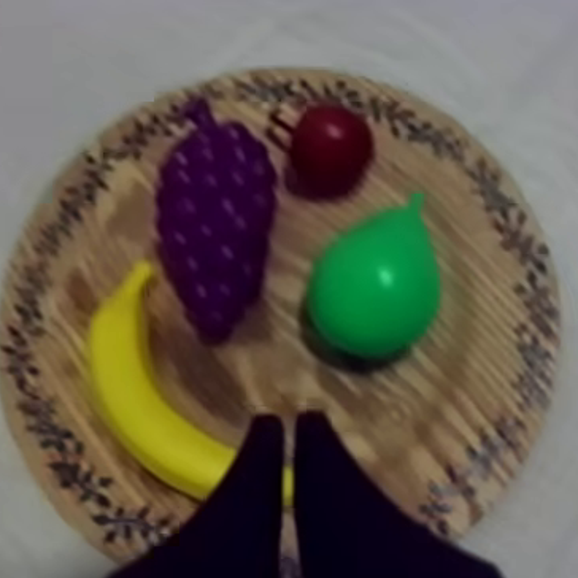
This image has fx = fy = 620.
Input: Can the hand, opened 3 cm, get around the pear? Write 1 for yes and 0 for no.
Output: 0
Input: camera to the wooden board distance pls
(in centimetres)
Output: 34.5
Input: The small red fruit: how wide in centimetres?
Output: 4.8
Input: please estimate depth for the banana
(in centimetres)
Output: 30.1
